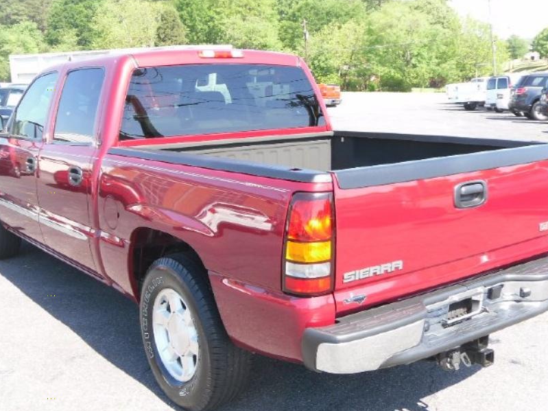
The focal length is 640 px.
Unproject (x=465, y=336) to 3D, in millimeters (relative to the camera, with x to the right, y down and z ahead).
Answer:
(899, 616, 3037)

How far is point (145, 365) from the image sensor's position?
4.08 meters

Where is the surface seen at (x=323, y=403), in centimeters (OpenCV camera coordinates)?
(28, 111, 359)

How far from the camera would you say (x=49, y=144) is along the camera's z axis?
4.74 meters

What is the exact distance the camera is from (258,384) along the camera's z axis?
12.6ft

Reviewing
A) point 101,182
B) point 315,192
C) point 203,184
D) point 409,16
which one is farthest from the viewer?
point 409,16

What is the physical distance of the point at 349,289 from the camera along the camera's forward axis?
110 inches

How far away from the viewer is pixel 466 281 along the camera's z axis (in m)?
3.26

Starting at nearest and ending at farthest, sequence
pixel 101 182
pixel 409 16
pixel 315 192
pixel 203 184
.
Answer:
1. pixel 315 192
2. pixel 203 184
3. pixel 101 182
4. pixel 409 16

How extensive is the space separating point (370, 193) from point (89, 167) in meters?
2.08

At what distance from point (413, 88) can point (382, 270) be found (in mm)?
75536

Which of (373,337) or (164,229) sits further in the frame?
(164,229)

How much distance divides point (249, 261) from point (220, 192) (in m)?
0.36

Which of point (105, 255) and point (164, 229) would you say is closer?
point (164, 229)

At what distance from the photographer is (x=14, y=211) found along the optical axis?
18.1 feet

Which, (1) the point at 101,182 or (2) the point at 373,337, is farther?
(1) the point at 101,182

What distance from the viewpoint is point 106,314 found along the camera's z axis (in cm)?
498

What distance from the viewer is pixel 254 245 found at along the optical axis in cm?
284

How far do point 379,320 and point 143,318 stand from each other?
1561 mm

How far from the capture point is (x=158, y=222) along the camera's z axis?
11.2 ft

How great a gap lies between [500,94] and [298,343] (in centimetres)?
2849

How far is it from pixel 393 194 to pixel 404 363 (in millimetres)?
755

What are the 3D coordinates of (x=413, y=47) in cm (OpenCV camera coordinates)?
(1590, -1793, 7387)
